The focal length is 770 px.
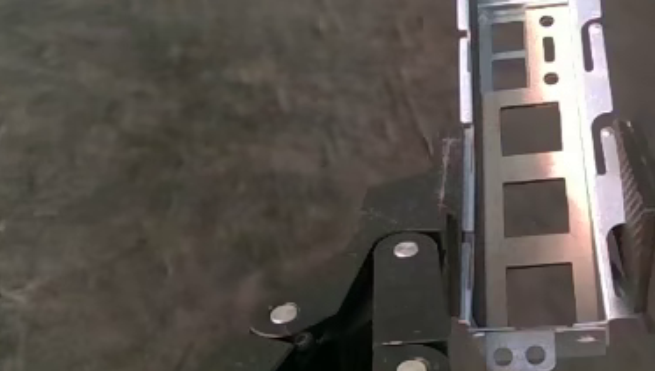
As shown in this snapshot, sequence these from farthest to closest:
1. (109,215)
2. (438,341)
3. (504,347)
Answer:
1. (109,215)
2. (504,347)
3. (438,341)

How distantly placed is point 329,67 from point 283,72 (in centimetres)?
1.4

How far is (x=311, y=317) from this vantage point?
0.368 feet

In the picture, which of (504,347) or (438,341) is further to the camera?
(504,347)

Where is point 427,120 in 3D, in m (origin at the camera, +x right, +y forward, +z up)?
(0.030, 0.228, 0.019)

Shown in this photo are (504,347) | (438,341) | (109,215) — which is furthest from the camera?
(109,215)

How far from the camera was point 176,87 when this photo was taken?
20.8cm

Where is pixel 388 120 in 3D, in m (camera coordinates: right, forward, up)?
(0.018, 0.224, 0.019)

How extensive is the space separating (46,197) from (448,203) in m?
0.098

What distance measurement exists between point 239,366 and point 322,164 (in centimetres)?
11.3

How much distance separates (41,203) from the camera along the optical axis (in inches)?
7.42

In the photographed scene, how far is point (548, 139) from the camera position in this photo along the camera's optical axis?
0.538ft

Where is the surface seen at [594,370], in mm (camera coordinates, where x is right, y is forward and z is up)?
(77, 215, -54)

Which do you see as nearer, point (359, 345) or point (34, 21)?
point (359, 345)

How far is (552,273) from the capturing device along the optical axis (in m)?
0.151

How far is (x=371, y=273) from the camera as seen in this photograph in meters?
0.124

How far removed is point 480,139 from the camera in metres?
0.165

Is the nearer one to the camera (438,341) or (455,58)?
(438,341)

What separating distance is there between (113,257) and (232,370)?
93 millimetres

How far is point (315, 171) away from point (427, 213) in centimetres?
8.0

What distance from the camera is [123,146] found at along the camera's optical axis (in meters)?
0.199

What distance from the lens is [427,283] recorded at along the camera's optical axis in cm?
11.3

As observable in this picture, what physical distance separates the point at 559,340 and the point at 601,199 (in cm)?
3.0
